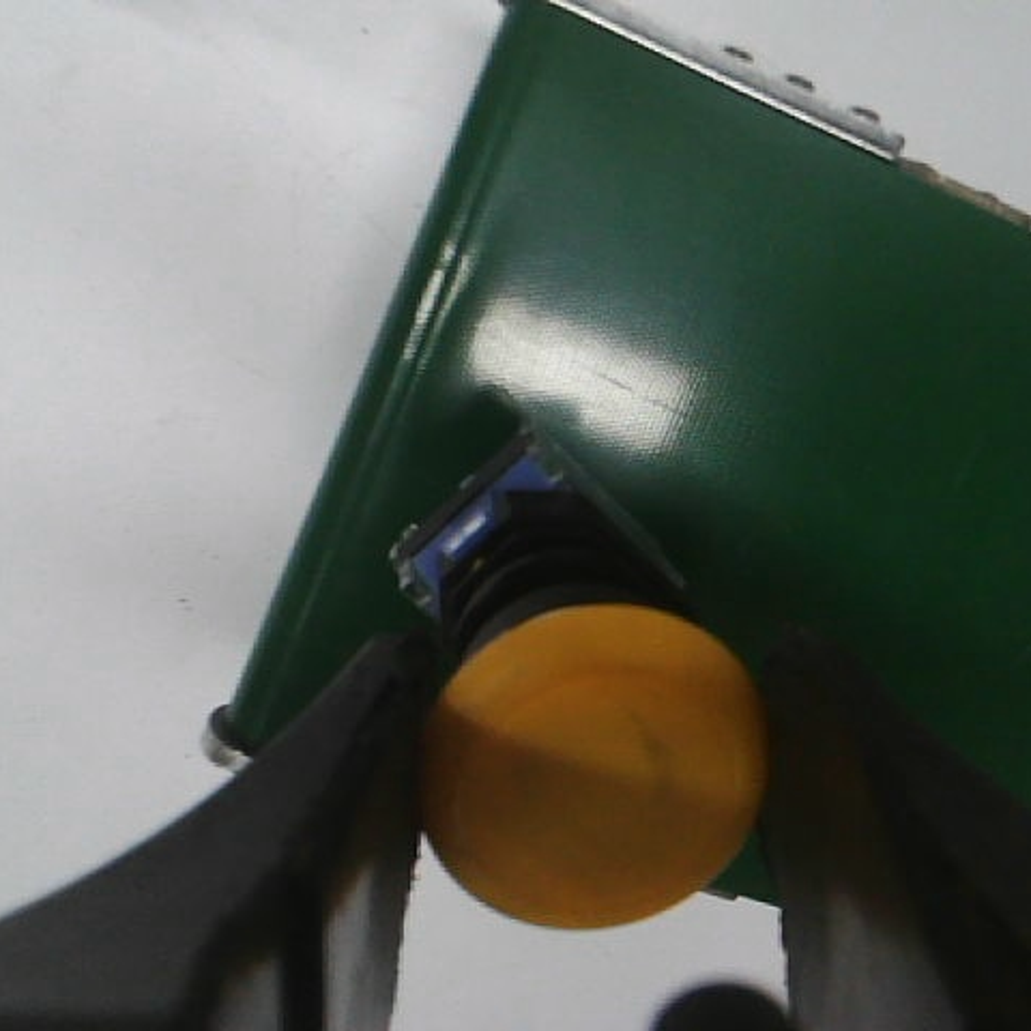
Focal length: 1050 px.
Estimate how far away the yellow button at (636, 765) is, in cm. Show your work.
True size: about 3.7 cm
Opposite edges: (424, 765), (765, 765)
Size in the image = 765 - 424 = 341 px
Distance = focal length * true size / size in the image = 1050 * 3.7 / 341 = 11.4 cm
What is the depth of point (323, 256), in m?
0.256
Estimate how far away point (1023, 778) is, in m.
0.228
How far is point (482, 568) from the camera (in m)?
0.154
